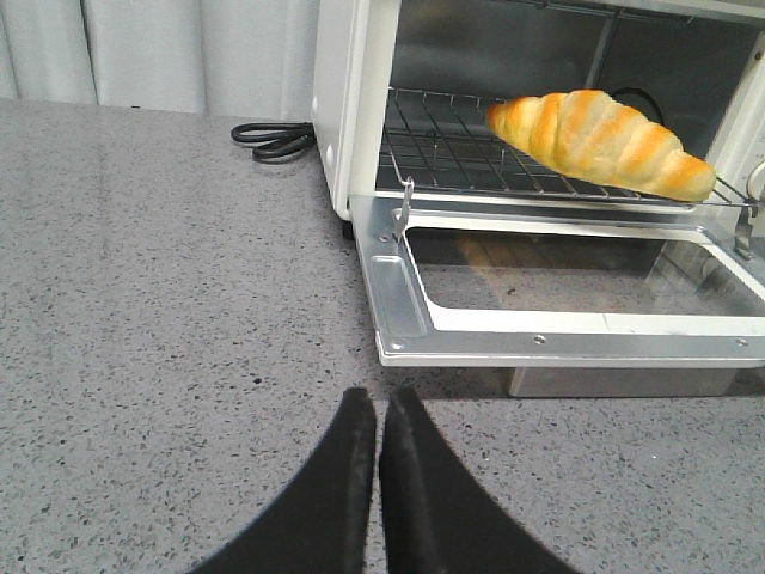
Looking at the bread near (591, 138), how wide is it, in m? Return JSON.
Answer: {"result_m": 0.054}
